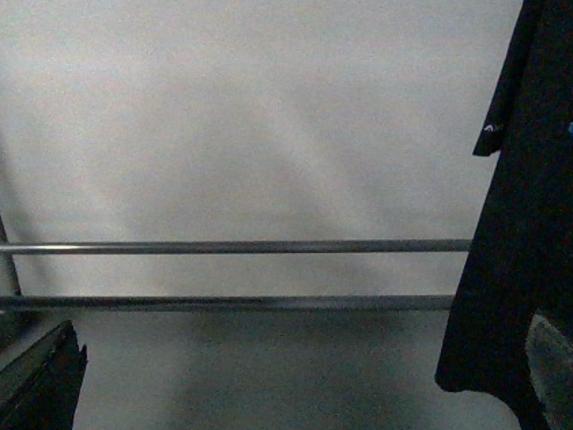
Q: What's the depth to the spot at (22, 422)?
A: 8 centimeters.
Q: Quick one: depth of the spot at (22, 383)?
A: 8 centimeters.
Q: Guess how far the black short-sleeved T-shirt at (560, 187) is from the lens.
A: 69 centimeters.
Q: How far off is the spot at (7, 392) from whoever took this picture?
A: 8 centimeters.
Q: How far does the camera sit from the spot at (547, 33)?
A: 63 centimeters.
Q: What's the z-distance of the spot at (541, 157) from the camera?
A: 69 centimeters.
